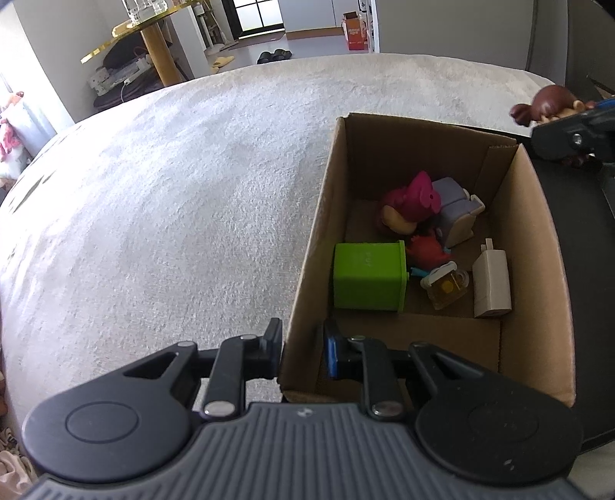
Q: camera to point (340,217) distance pls
Reply in plain English.
A: Depth: 0.202m.
Q: camera to point (132,176) distance pls
Reply in plain English.
A: Depth: 0.395m.
Q: camera to point (516,196) distance pls
Reply in plain English.
A: Depth: 0.165m.
Q: camera to point (271,47) distance pls
Reply in plain English.
A: Depth: 1.938m.
Q: camera to point (153,274) distance pls
Reply in plain English.
A: Depth: 0.270m.
Q: camera to point (466,107) distance pls
Reply in plain English.
A: Depth: 0.354m.
Q: What distance separates point (408,168) from the camera? Reply in plain English.
A: 0.212m, roughly.
